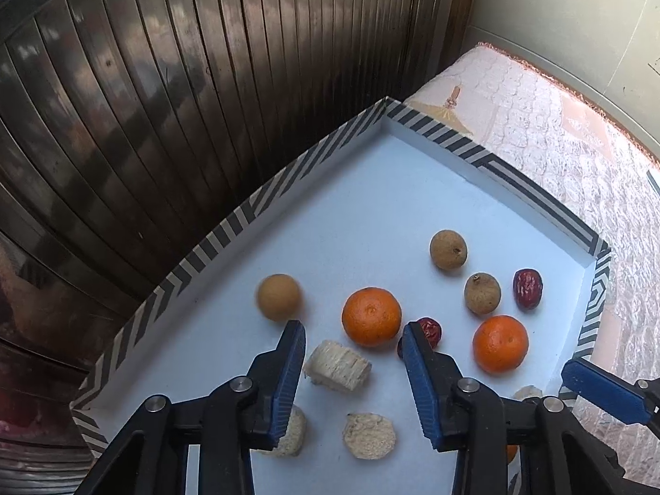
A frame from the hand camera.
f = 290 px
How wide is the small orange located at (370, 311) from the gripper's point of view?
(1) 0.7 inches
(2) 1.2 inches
2
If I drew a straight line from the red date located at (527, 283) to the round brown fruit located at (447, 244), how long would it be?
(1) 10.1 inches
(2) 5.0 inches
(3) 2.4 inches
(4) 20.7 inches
3
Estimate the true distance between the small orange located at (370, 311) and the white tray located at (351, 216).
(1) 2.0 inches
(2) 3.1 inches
2
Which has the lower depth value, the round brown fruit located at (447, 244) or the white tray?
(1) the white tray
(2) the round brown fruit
2
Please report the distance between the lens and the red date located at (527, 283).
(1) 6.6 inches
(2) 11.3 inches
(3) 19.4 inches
1
